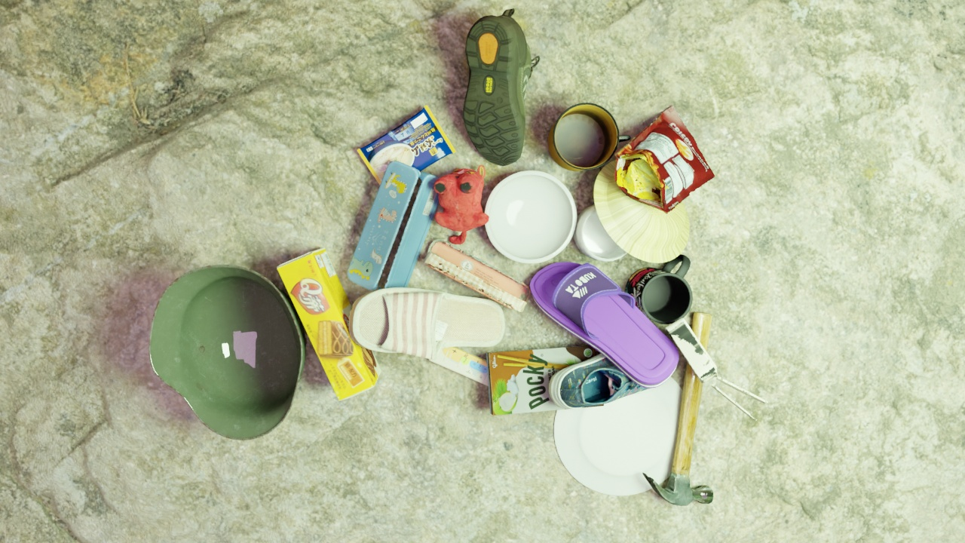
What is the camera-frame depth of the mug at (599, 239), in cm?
113.0
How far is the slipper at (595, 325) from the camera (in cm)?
107.3
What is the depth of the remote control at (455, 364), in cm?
116.5
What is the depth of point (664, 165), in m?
1.049
